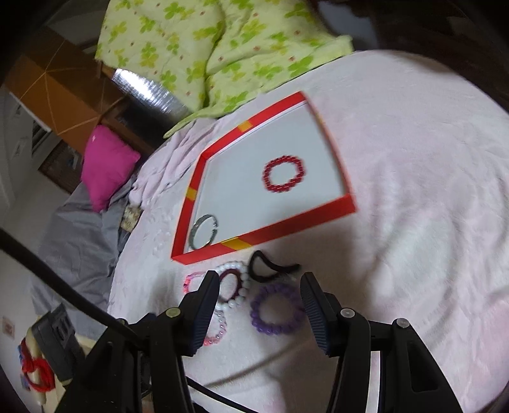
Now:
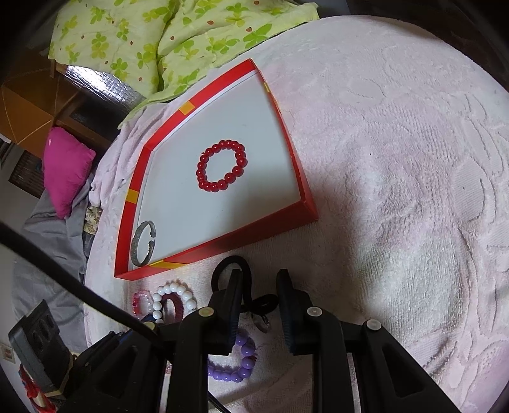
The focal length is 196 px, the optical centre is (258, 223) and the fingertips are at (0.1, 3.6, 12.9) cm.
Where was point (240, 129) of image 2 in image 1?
[296, 147]
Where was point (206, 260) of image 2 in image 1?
[270, 242]
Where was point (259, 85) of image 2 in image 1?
[308, 114]
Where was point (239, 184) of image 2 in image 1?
[300, 187]
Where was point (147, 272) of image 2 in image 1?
[206, 255]
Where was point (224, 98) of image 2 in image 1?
[279, 121]
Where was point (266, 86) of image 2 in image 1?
[318, 117]
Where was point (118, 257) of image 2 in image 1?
[175, 242]
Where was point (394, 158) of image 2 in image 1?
[407, 173]
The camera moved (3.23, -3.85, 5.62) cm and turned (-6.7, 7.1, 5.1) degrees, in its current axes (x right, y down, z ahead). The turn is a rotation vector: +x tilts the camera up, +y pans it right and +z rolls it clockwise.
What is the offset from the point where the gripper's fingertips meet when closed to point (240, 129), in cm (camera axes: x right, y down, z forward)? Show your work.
Same point in image 1: (296, 147)
Lens distortion: too large to triangulate
Depth by eye ~ 19.7 cm
Right of the camera ~ -2.0 cm
Down from the camera ~ -10.4 cm
From the fingertips = (right, down, depth) - fingertips = (-2.0, -10.4, 19.7) - (0.1, 3.6, 12.9) = (-2.1, -14.0, 6.8) cm
Between the fingers? no
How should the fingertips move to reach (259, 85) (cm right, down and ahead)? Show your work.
Same point in image 1: (308, 114)
Lens distortion: too large to triangulate
Depth by eye ~ 21.4 cm
Right of the camera ~ 0.2 cm
Down from the camera ~ -18.5 cm
From the fingertips = (right, down, depth) - fingertips = (0.2, -18.5, 21.4) - (0.1, 3.6, 12.9) = (0.1, -22.1, 8.5) cm
Between the fingers? no
